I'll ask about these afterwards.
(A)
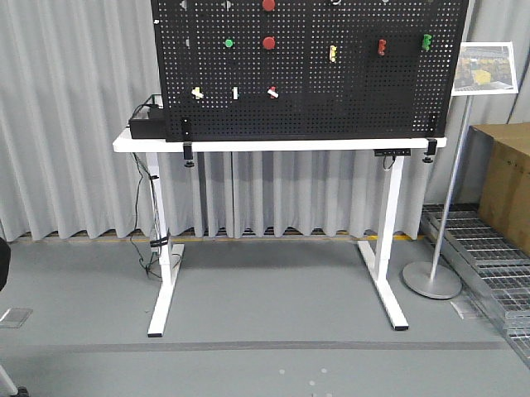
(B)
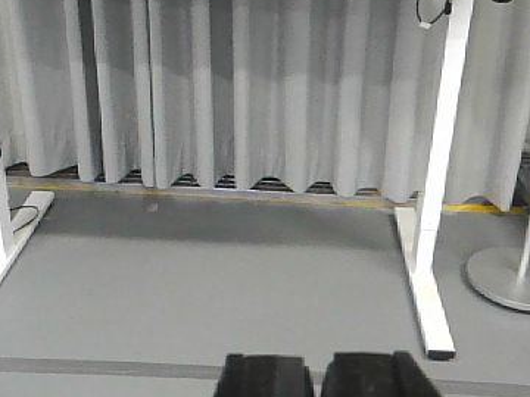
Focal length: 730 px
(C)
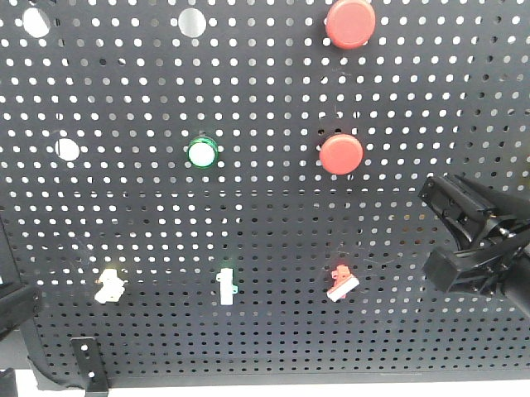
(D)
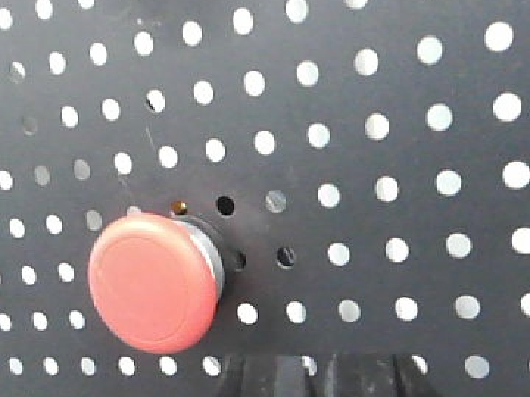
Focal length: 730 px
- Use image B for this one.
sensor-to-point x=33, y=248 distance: 6.4 ft
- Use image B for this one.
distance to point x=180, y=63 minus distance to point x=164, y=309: 1.2 ft
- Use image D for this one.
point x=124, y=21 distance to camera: 0.7 ft
